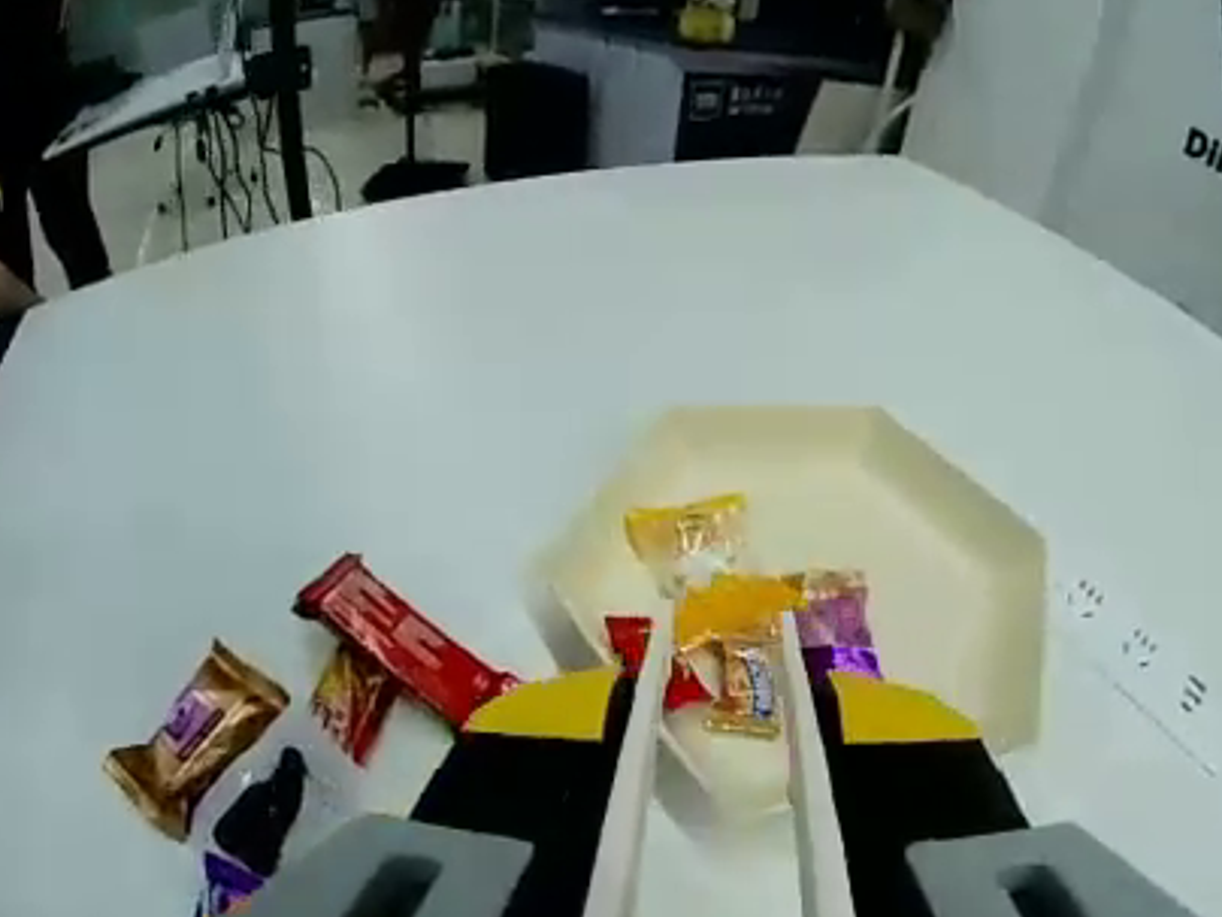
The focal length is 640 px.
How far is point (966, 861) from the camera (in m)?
0.053
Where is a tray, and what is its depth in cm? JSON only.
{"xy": [848, 491], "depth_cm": 32.4}
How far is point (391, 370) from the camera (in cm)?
36.1
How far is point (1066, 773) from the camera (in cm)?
20.1
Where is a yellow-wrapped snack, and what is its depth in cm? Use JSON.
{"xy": [694, 540], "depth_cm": 25.7}
